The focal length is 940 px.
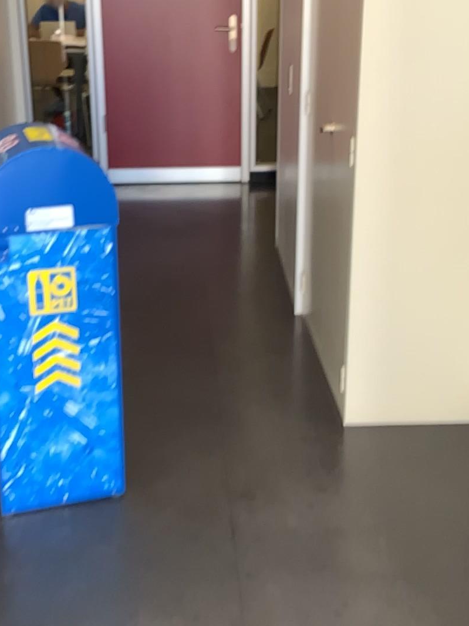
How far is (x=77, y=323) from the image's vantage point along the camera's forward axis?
2613 millimetres

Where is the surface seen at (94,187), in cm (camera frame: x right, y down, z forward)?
(-38, -34, 252)

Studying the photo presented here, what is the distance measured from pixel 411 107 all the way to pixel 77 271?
3.81ft

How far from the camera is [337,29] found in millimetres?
2829

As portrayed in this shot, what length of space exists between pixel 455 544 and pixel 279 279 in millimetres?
2191

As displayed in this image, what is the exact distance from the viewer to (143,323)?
4.19 meters

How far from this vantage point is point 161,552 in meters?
2.64

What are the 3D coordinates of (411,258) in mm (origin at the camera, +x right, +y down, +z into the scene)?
(576, -181, 3085)

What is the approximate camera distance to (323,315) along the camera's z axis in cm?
353

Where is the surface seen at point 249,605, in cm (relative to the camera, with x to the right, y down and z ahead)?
(4, 73, 245)

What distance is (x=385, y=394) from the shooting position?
3.26 m

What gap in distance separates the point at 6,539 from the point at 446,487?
4.35ft

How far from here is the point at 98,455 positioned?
110 inches

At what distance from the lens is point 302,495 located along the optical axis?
115 inches

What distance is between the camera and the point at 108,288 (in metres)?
2.62
